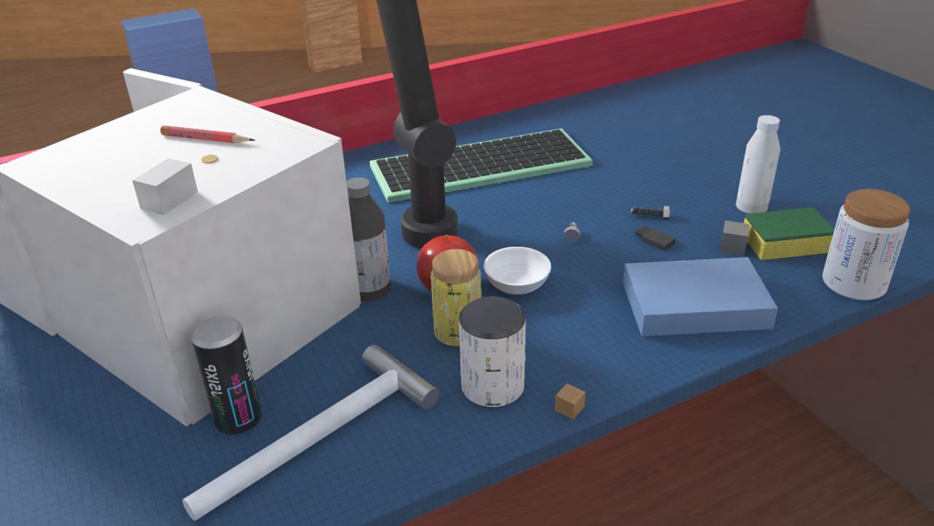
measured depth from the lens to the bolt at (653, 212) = 127.8 centimetres.
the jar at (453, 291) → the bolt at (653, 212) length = 43.0 centimetres.
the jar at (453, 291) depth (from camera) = 99.2 centimetres.
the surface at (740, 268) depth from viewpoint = 111.3 centimetres.
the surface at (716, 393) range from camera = 229.1 centimetres.
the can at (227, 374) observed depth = 88.0 centimetres.
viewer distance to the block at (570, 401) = 93.0 centimetres.
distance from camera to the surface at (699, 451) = 212.0 centimetres.
